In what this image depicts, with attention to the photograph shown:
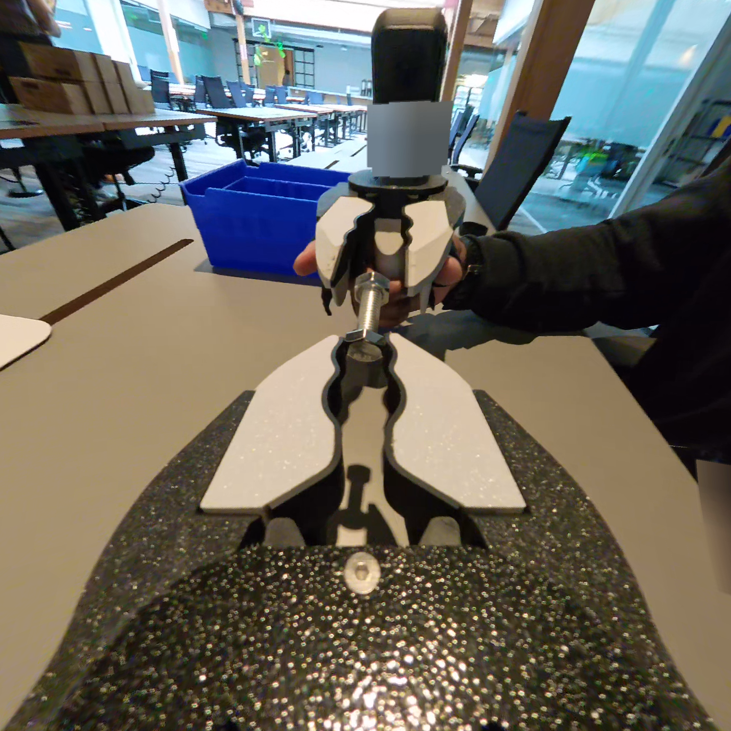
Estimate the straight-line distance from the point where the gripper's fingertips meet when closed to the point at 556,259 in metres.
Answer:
0.32

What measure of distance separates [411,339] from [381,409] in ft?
0.37

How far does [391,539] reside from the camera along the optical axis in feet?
0.60

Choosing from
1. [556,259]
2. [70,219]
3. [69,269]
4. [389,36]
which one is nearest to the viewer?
[389,36]

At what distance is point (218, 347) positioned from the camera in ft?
0.99

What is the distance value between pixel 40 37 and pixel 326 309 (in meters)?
3.21

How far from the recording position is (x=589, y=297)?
14.12 inches

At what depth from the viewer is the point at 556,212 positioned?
13.921 ft

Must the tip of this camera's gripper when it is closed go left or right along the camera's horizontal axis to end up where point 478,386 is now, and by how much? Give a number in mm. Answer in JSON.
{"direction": "right", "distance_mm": 109}

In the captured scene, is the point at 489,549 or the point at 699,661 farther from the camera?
the point at 699,661

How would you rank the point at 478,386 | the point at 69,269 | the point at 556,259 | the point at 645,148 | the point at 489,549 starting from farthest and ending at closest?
the point at 645,148 → the point at 69,269 → the point at 556,259 → the point at 478,386 → the point at 489,549

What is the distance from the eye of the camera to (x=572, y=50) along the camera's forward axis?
3.840ft

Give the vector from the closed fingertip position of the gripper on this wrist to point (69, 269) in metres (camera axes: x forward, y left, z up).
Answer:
(0.240, 0.370, 0.111)

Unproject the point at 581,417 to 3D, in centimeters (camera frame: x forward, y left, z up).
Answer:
(27.9, -19.6, -4.8)

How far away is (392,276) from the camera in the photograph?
0.23 metres

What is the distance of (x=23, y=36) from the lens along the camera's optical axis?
5.928 feet

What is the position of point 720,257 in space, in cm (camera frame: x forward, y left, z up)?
(29.4, -34.0, 10.4)

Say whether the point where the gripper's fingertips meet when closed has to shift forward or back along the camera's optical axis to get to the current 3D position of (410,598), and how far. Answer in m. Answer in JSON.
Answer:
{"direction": "back", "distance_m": 0.097}

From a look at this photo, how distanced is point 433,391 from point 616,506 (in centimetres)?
21.6

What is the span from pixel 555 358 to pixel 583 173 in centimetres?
536.4

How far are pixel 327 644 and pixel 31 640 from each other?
0.625ft

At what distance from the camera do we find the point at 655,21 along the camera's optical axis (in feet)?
9.02

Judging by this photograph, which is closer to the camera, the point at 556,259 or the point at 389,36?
the point at 389,36

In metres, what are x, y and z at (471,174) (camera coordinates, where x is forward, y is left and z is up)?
(2.283, -0.787, 1.419)

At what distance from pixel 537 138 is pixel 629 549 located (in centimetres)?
101.1

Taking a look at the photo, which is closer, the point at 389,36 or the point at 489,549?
the point at 489,549

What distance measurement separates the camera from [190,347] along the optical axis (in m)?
0.30
